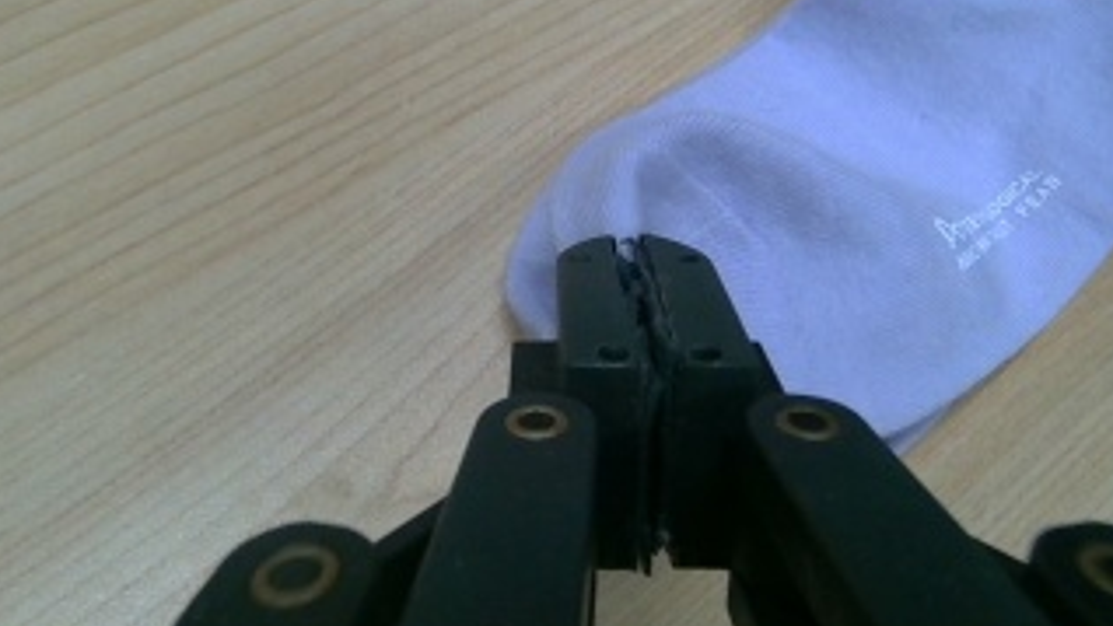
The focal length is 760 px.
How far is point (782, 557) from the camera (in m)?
0.066
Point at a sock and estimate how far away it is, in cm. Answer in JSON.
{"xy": [1016, 71], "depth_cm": 16.9}
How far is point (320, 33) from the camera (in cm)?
16.8
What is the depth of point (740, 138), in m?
0.140
